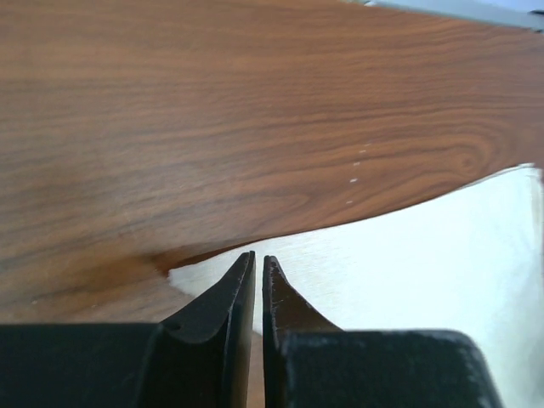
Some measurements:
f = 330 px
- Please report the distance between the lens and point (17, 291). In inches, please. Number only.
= 6.1
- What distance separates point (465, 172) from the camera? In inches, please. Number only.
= 14.1
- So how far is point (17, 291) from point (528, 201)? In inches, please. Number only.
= 21.3
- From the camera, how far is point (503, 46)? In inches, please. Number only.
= 15.9
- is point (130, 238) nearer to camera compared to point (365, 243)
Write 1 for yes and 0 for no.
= 1
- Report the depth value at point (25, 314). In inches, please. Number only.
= 6.2
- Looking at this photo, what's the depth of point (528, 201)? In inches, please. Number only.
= 17.2
